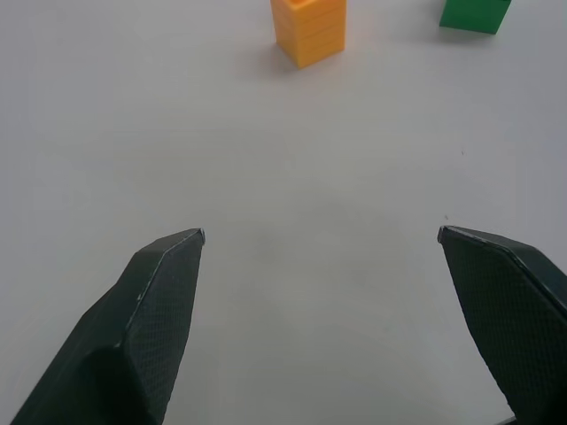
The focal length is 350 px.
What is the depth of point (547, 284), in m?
0.06
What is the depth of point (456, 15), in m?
0.20
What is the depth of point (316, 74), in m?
0.19
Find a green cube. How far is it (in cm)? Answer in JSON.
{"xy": [473, 15], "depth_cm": 19.6}
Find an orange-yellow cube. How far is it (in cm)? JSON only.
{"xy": [310, 27], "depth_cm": 18.8}
